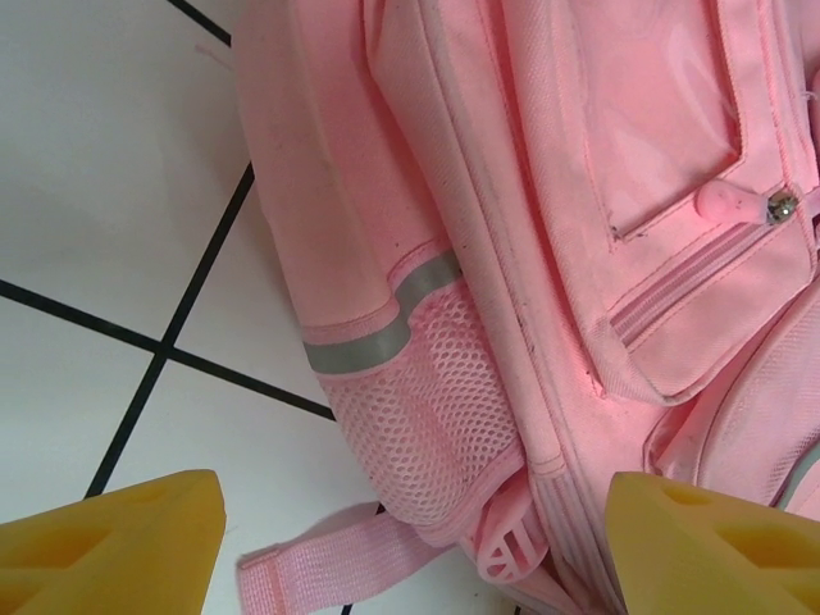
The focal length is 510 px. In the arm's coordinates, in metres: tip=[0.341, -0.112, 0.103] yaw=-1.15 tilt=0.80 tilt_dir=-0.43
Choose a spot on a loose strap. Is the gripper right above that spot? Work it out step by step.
Loose strap: pixel (327, 569)
Where the gripper would land: (241, 421)
Offset right in the picture ~ 0.032 m
Offset up in the picture ~ -0.057 m
Picture right, in the arm's axes = (cos(yaw), sin(yaw)) = (cos(-1.15), sin(-1.15)) = (0.408, -0.913)
Picture up, in the arm's axes = (-sin(yaw), cos(yaw)) = (0.913, 0.408)
Move = offset right * picture right + offset up * picture up = 0.032 * (0.408, -0.913) + (-0.057) * (0.913, 0.408) = (-0.039, -0.052) m
Goal = tip + move = (0.341, -0.112) + (-0.039, -0.052) = (0.302, -0.164) m
Length of the move = sqrt((-0.039)**2 + (-0.052)**2) = 0.065 m
Lined up (within 0.02 m)? 0.065 >= 0.02, so no
